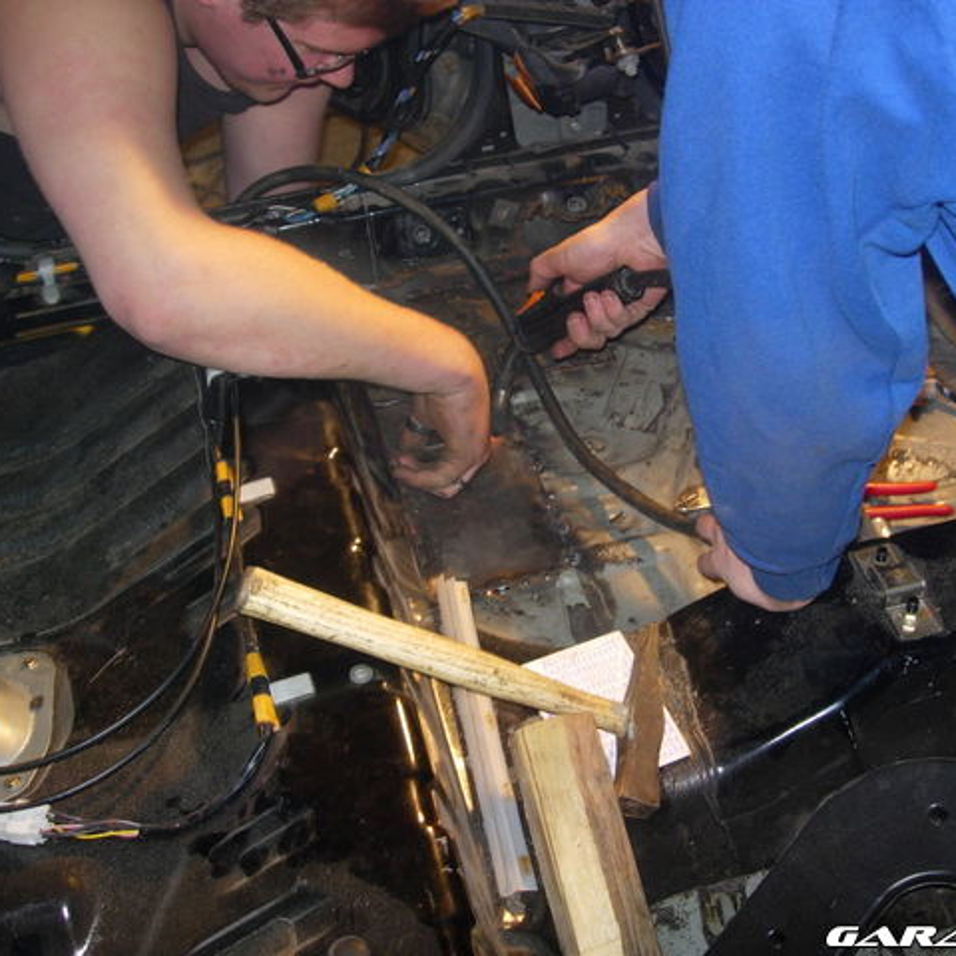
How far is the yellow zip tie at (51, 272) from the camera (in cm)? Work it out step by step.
Endpoints: (16, 276), (80, 268)
Real span ≈ 6.0 cm
Span in the image = √((80 − 16)² + (276 − 268)²) = 64 px
Focal length ≈ 1400 px
Distance = focal length × real span ÷ span in the image = 1400 × 6.0 ÷ 64 = 131.2 cm
